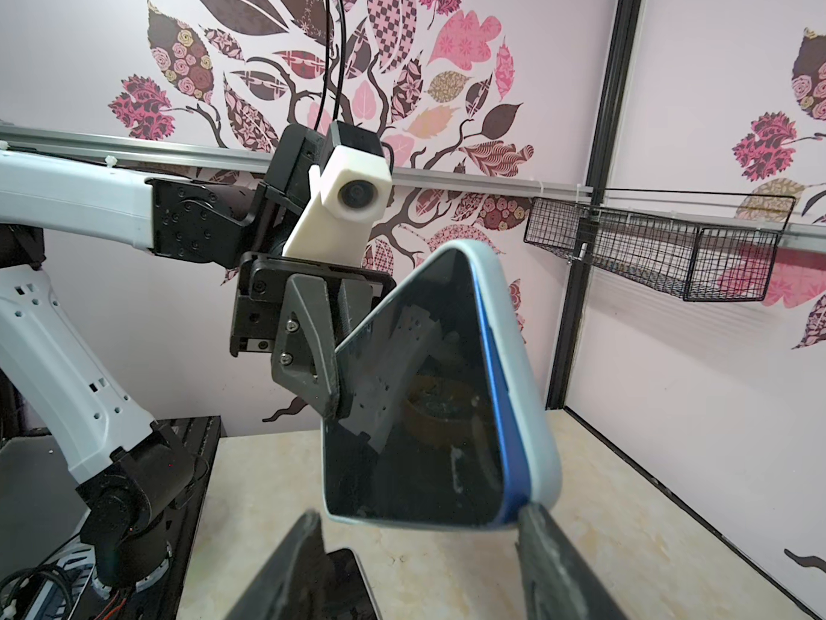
Query: Compute the lateral displacement of the phone @ (438, 437) from the center of the fingertips.
Result: Just about 4 mm to the right.
Query: From the wrist camera's point of view, how high or low is the phone @ (438, 437) relative to the gripper's aim?
Result: Moving 5 mm up aligns it.
Query: Determine the axial distance between the fingertips and the phone @ (438, 437).
Result: Close to 24 mm.
